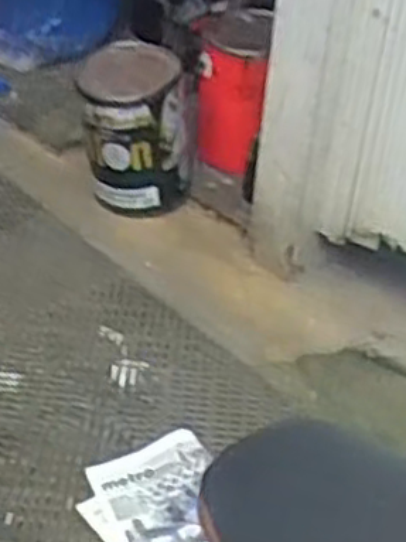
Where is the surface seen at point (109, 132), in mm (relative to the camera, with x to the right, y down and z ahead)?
(-141, -205, 1420)

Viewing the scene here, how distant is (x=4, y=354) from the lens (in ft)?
3.982

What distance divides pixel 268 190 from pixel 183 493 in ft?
1.702

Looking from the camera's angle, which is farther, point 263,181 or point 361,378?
point 263,181

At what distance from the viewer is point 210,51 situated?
151.2 cm

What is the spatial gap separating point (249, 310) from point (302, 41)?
368mm

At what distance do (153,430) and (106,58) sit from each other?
58.5 cm

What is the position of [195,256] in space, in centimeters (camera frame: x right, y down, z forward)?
(-1.2, -2.0, 142.6)

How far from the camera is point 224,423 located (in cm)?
113.1

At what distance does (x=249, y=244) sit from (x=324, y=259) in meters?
0.131

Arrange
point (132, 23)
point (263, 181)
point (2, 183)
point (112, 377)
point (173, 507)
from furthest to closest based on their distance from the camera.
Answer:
point (132, 23), point (2, 183), point (263, 181), point (112, 377), point (173, 507)

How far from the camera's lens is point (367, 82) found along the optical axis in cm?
118.1

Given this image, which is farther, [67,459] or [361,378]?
[361,378]

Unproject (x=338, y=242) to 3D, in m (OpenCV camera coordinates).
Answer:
(0.188, -0.037, 1.345)

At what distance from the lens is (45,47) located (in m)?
1.838

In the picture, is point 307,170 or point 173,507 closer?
point 173,507

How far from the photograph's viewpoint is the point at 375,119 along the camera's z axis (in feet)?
3.939

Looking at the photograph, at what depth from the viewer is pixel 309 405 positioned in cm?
119.4

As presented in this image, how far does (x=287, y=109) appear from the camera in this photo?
1.217m

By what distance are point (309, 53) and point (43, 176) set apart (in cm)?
56.3

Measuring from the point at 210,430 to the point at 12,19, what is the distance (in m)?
1.042

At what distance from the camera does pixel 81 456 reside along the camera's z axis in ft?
3.562

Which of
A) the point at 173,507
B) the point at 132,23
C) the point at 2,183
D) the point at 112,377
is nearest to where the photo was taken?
the point at 173,507
